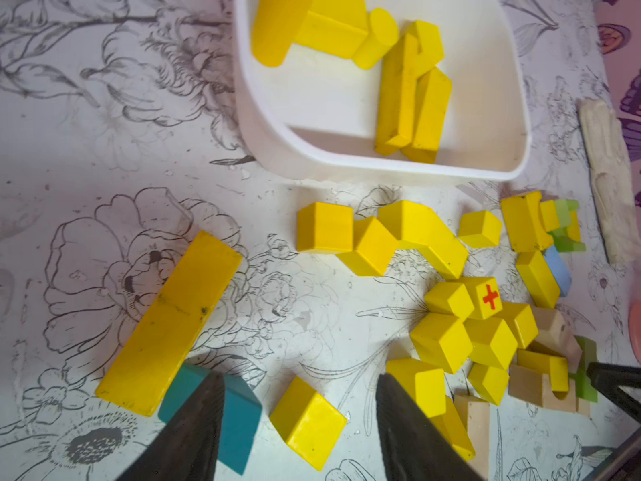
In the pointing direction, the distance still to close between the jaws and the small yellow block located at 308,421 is 1.2 in.
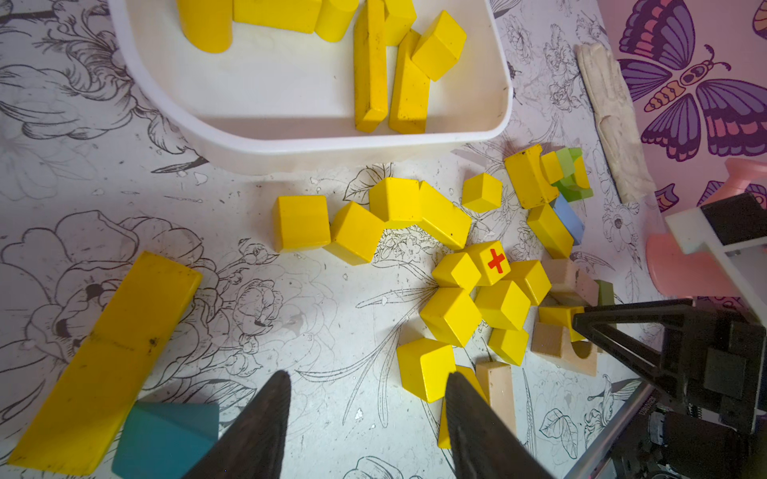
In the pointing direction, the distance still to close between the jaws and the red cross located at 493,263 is 5.1 in.
